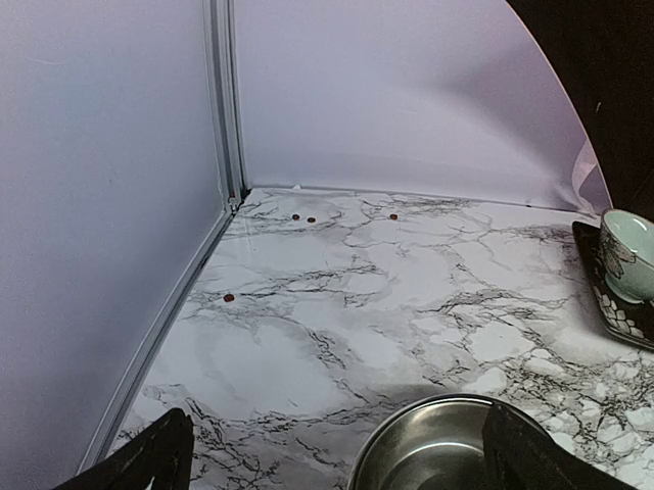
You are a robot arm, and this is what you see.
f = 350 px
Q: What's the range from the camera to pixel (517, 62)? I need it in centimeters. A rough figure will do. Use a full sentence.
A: Along the camera's viewing axis, pixel (517, 62) is 36 centimeters out.
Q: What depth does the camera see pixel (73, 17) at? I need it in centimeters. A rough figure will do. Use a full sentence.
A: Judging by eye, pixel (73, 17) is 15 centimeters from the camera.
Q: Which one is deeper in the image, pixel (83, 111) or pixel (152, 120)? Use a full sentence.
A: Between pixel (152, 120) and pixel (83, 111), the greater distance from the camera belongs to pixel (152, 120).
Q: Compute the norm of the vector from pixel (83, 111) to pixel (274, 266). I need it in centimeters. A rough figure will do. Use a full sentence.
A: Measured in 3D, the distance from pixel (83, 111) to pixel (274, 266) is 22 centimeters.
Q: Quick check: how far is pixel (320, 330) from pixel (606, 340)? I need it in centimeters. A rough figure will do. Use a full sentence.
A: As the crow flies, pixel (320, 330) to pixel (606, 340) is 26 centimeters.
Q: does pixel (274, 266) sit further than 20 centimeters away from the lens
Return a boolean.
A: True
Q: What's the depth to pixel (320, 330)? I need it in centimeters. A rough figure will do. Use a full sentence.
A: Pixel (320, 330) lies at roughly 26 centimeters from the camera.
